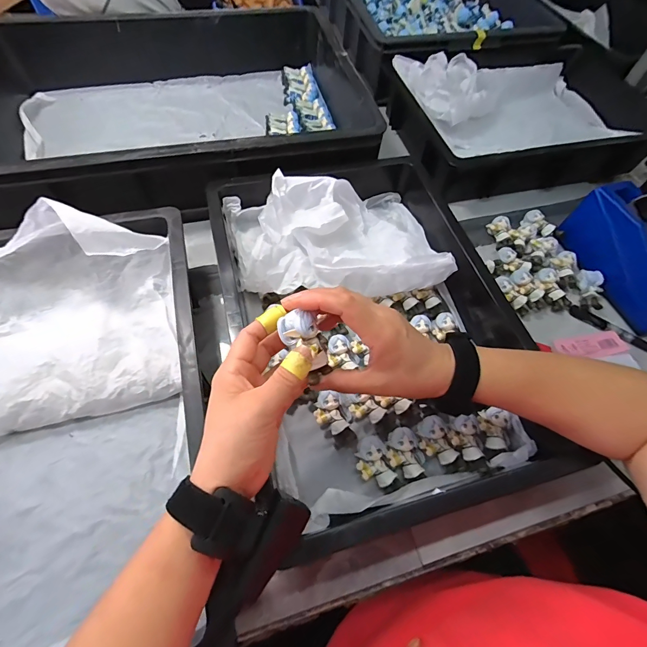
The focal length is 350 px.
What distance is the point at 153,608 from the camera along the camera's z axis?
195mm

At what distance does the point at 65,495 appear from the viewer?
0.345m

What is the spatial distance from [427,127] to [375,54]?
225mm

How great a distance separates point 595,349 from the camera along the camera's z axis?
0.437 m

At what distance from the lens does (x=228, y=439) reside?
22.1 cm

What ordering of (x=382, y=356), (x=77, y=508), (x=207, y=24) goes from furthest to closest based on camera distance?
(x=207, y=24), (x=77, y=508), (x=382, y=356)

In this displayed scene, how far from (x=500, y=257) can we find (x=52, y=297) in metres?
0.593

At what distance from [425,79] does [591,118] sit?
30.3 centimetres

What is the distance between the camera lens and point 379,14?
2.486 feet

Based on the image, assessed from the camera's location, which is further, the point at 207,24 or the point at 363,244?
the point at 207,24

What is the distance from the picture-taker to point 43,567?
0.321m

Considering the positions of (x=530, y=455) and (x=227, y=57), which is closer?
(x=530, y=455)

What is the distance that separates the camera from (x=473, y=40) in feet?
2.072

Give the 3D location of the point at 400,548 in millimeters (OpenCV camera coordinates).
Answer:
(77, 225, 348)

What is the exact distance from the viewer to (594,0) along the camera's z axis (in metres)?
0.780

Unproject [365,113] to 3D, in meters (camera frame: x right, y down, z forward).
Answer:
(0.065, -0.324, 0.536)

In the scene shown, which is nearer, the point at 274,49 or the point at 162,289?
the point at 162,289

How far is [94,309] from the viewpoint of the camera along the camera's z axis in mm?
411

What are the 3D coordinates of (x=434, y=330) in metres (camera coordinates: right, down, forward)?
(0.142, 0.009, 0.447)

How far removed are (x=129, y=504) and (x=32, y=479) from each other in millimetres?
103

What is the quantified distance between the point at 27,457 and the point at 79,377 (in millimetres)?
96

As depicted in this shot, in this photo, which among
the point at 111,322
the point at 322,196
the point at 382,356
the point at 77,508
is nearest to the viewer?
the point at 382,356

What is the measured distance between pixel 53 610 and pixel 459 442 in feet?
1.343
